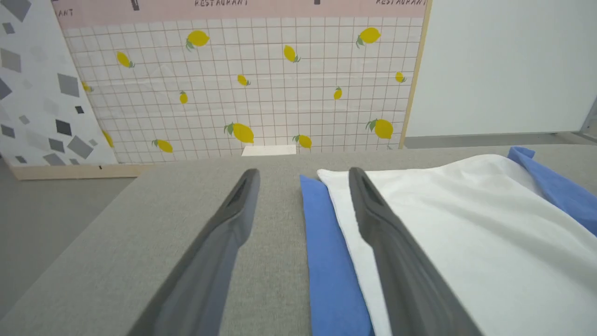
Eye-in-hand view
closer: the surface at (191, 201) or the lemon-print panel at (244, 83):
surface at (191, 201)
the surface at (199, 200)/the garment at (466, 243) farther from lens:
surface at (199, 200)
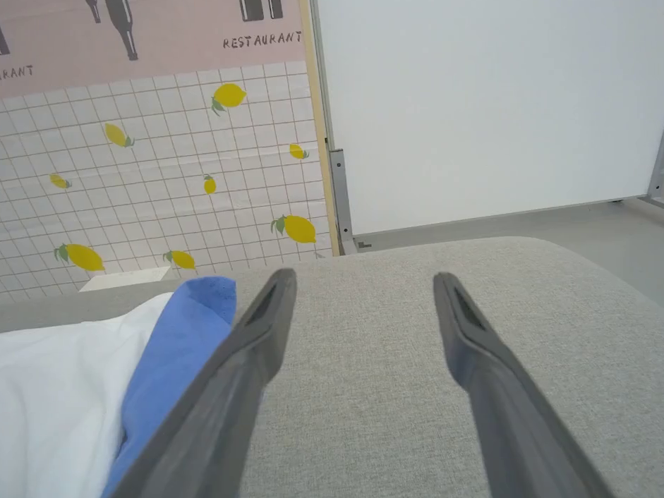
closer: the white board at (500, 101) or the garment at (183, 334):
garment
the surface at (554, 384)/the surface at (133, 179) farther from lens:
surface at (133, 179)
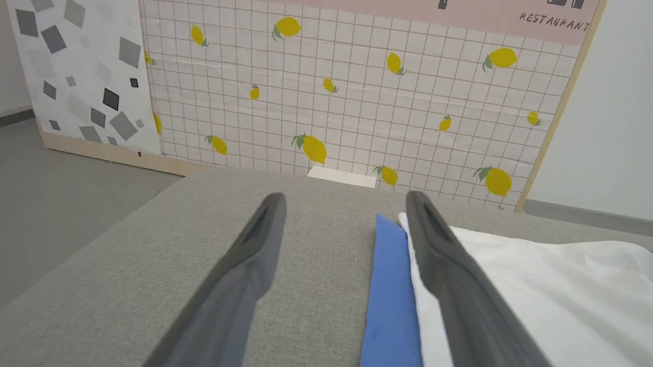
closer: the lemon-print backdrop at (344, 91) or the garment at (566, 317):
garment
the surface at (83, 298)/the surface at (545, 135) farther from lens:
surface at (545, 135)
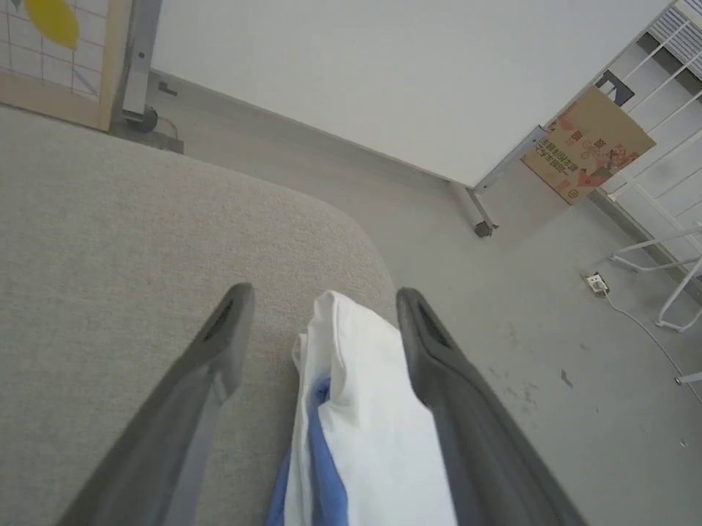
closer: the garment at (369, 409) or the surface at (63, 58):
garment at (369, 409)
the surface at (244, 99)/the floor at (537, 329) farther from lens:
floor at (537, 329)
